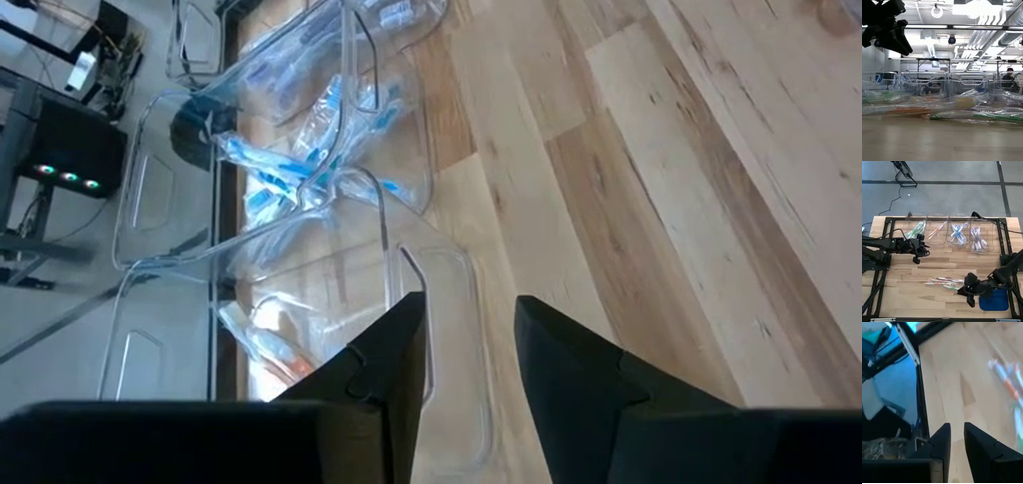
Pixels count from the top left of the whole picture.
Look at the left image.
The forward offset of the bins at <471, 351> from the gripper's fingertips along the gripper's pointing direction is 132 mm.
